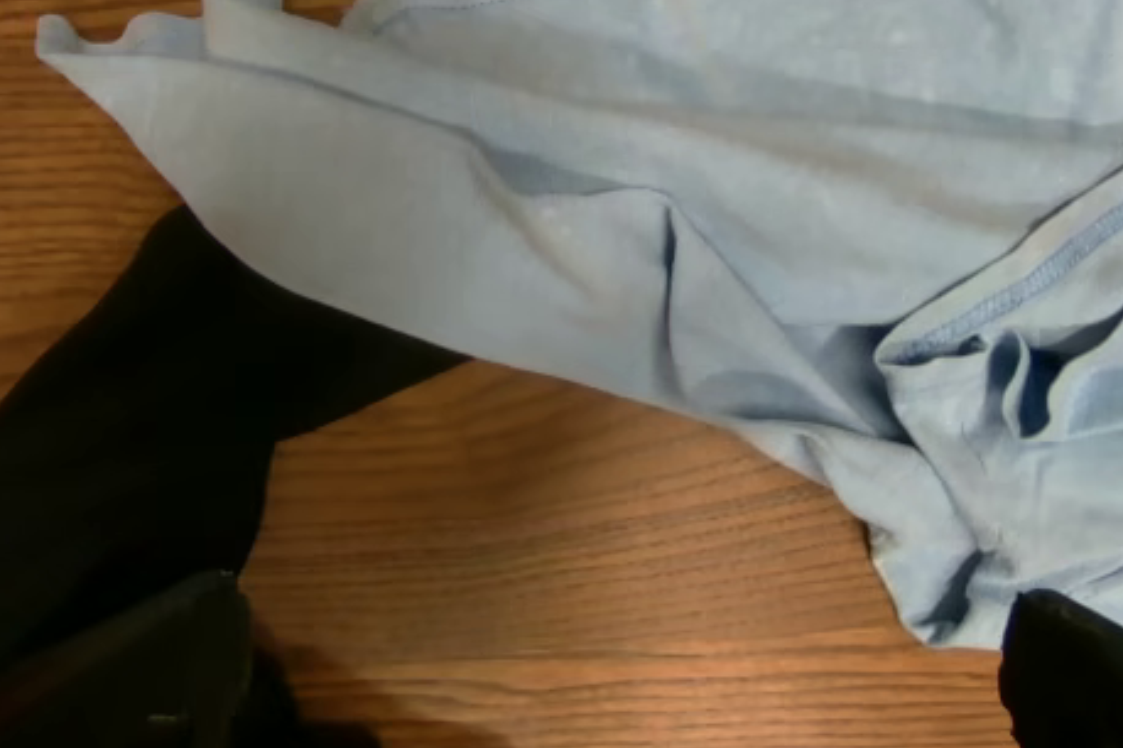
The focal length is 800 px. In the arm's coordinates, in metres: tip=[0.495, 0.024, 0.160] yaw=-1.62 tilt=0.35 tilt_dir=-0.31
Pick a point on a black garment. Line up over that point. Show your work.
Black garment: pixel (84, 503)
Where the gripper would land: (581, 384)
Offset right in the picture ~ -0.146 m
Offset up in the picture ~ -0.033 m
Picture right, in the arm's axes = (cos(yaw), sin(yaw)) = (cos(-1.62), sin(-1.62)) = (-0.049, -0.999)
Picture up, in the arm's axes = (-sin(yaw), cos(yaw)) = (0.999, -0.049)
Move = offset right * picture right + offset up * picture up = -0.146 * (-0.049, -0.999) + (-0.033) * (0.999, -0.049) = (-0.026, 0.147) m
New position = tip + move = (0.495, 0.024) + (-0.026, 0.147) = (0.469, 0.171) m
Distance to move = sqrt((-0.026)**2 + 0.147**2) = 0.149 m
Lined up already (within 0.02 m)? 0.149 >= 0.02, so no
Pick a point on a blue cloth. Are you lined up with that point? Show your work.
Blue cloth: pixel (702, 148)
Where the gripper would land: (581, 384)
Offset right in the picture ~ 0.037 m
Offset up in the picture ~ 0.072 m
Picture right, in the arm's axes = (cos(yaw), sin(yaw)) = (cos(-1.62), sin(-1.62)) = (-0.049, -0.999)
Picture up, in the arm's axes = (-sin(yaw), cos(yaw)) = (0.999, -0.049)
Move = offset right * picture right + offset up * picture up = 0.037 * (-0.049, -0.999) + 0.072 * (0.999, -0.049) = (0.070, -0.040) m
New position = tip + move = (0.495, 0.024) + (0.070, -0.040) = (0.565, -0.016) m
Distance to move = sqrt(0.070**2 + (-0.040)**2) = 0.081 m
Lined up (within 0.02 m)? 0.081 >= 0.02, so no
